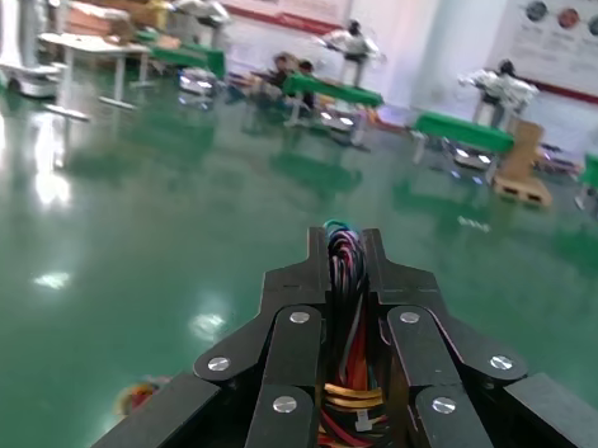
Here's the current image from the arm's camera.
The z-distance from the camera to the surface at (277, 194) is 4.02 m.
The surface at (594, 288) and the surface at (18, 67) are 4.98 m apart.
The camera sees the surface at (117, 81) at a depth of 5.61 m.
